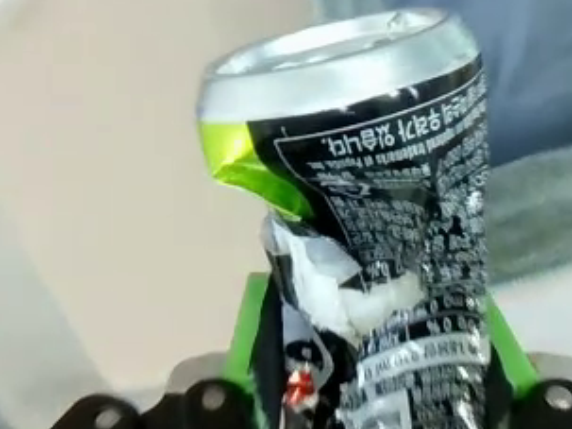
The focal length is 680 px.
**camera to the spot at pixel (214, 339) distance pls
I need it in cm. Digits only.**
53.2

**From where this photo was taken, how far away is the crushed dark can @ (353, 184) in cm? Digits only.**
11.1

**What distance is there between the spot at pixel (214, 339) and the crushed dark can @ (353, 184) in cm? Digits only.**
43.9

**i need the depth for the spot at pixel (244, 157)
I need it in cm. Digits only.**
11.2

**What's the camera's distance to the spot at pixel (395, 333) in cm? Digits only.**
12.1

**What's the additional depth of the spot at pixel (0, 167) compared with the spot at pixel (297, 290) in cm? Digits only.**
35.5

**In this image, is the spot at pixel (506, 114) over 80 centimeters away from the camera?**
No.

